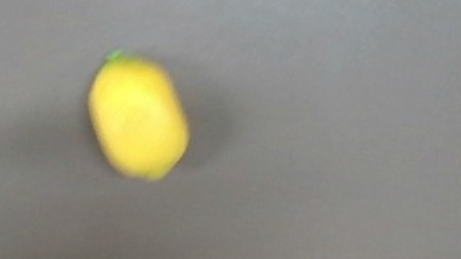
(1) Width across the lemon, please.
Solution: 6.2 cm.
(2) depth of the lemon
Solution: 44.0 cm.
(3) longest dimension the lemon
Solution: 9.3 cm.
